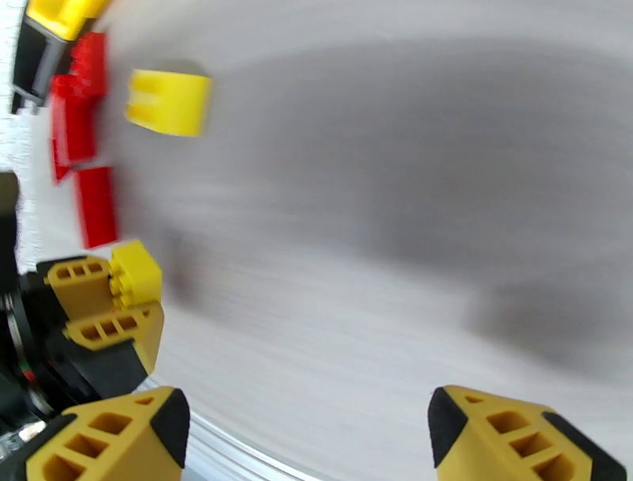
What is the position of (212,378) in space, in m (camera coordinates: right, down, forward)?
(-0.071, 0.093, 0.211)

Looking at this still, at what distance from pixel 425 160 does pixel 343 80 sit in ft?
0.140

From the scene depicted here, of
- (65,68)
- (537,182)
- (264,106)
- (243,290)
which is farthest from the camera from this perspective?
(65,68)

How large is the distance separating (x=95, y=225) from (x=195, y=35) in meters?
0.163

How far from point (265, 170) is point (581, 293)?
136mm

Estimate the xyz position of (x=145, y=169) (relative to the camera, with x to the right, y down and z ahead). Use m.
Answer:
(-0.111, -0.049, 0.194)

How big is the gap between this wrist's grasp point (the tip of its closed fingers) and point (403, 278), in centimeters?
5.6

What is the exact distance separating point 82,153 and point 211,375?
213 millimetres

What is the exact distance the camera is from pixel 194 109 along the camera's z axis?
0.490 ft

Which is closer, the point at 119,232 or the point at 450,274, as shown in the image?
the point at 450,274

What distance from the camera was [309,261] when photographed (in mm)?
141

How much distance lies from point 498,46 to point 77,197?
0.909ft

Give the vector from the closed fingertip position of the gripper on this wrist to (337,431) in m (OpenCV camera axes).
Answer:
(0.010, 0.053, 0.070)

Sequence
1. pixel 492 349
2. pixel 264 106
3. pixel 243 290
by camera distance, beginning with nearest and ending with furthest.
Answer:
pixel 492 349, pixel 264 106, pixel 243 290

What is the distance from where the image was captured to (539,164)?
0.275ft

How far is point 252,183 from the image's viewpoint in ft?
0.482

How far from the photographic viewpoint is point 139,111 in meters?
0.152

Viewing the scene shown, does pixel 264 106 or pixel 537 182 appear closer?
pixel 537 182

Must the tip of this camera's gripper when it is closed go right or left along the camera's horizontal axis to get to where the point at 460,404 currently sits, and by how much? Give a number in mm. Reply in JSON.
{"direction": "right", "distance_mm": 36}

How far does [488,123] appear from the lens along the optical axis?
9.0cm

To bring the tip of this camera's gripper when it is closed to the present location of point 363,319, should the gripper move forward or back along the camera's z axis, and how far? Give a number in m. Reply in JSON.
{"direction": "forward", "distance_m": 0.044}

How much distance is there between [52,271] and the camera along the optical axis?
0.486 feet

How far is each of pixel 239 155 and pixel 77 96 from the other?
0.196 m

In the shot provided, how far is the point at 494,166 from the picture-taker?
0.093 metres

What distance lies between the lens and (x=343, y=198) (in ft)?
0.410

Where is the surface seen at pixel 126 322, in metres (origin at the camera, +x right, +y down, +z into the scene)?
(-0.101, 0.042, 0.153)

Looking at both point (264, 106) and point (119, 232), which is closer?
point (264, 106)
